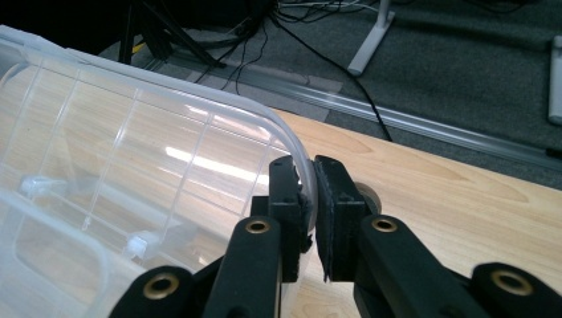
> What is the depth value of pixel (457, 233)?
9.8 inches.
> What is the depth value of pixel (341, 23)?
60.9 inches.
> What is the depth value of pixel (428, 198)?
10.6 inches.
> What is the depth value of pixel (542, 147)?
39.8 inches.
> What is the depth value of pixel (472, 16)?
57.1 inches.
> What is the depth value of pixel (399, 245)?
2.5 inches.
